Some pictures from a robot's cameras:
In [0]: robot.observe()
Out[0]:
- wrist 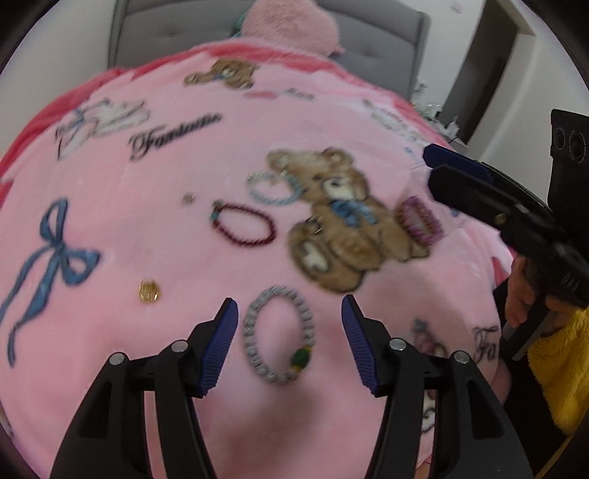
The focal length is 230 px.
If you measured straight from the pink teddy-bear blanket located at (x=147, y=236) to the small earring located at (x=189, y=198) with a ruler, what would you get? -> Approx. 62mm.
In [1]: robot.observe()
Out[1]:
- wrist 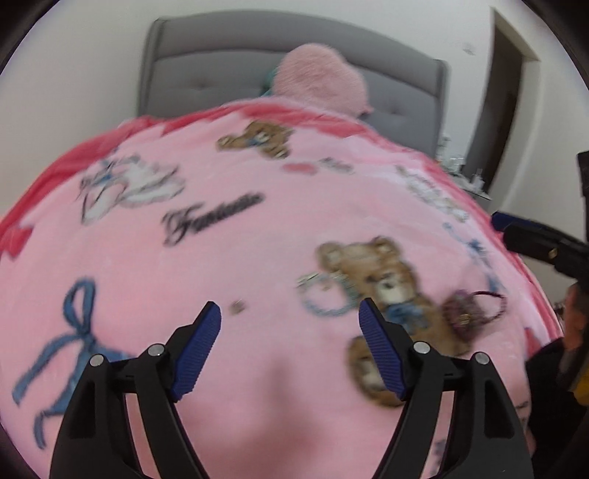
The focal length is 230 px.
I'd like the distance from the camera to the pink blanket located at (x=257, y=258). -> Approx. 263mm.
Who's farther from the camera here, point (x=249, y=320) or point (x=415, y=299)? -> Point (x=415, y=299).
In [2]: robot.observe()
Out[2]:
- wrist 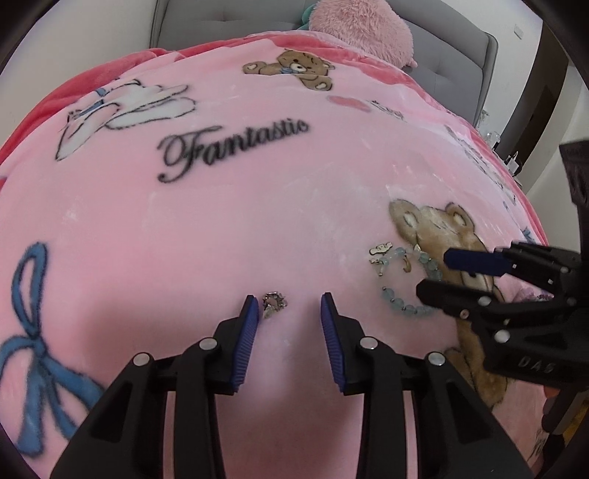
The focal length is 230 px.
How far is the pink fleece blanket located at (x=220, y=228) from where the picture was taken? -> Approx. 137mm.
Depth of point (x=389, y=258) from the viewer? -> Approx. 155mm.
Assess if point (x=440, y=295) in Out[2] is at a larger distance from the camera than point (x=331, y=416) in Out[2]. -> Yes.
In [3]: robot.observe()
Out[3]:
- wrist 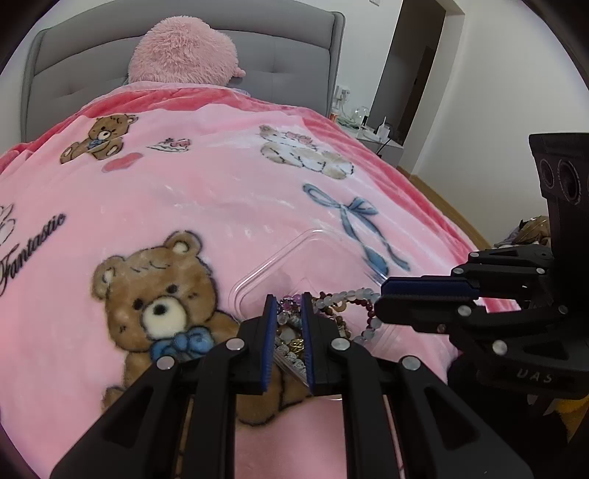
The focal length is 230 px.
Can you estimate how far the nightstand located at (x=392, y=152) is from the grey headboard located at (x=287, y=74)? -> Approx. 723mm.
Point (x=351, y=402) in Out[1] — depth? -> Approx. 153mm.
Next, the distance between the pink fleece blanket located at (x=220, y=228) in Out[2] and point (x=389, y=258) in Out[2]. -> Approx. 119mm.
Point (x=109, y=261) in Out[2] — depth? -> Approx. 103mm.
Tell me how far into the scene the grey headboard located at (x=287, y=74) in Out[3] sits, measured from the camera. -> Approx. 778mm.
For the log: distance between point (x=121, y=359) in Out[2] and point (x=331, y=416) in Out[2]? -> Approx. 111mm.
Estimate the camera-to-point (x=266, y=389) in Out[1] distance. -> Approx. 157mm.
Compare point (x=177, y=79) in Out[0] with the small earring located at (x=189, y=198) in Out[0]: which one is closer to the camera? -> The small earring located at (x=189, y=198) in Out[0].
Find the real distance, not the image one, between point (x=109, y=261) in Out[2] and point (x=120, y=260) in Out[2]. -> Approx. 9mm.
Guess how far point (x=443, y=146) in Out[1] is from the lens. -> Approx. 1139mm.
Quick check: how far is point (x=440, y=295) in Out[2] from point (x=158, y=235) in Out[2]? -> Approx. 173mm.
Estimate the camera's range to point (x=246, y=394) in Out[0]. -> Approx. 125mm.
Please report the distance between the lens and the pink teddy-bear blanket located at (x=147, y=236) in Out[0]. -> Approx. 182mm.
